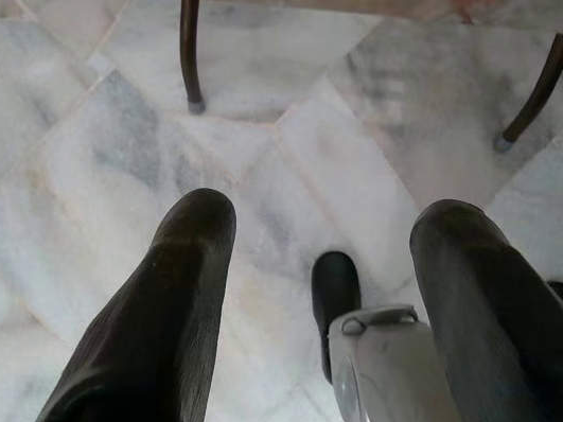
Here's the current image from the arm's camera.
which farther the point at (490,289) or the point at (433,3): the point at (433,3)
depth of the point at (40,41): 26.8 in
the point at (135,222) depth estimate: 25.7 in
the point at (252,267) distance to camera: 25.4 in
depth reading for the point at (16,24): 27.0 in
sensor-to-point at (489,73) distance: 25.1 in
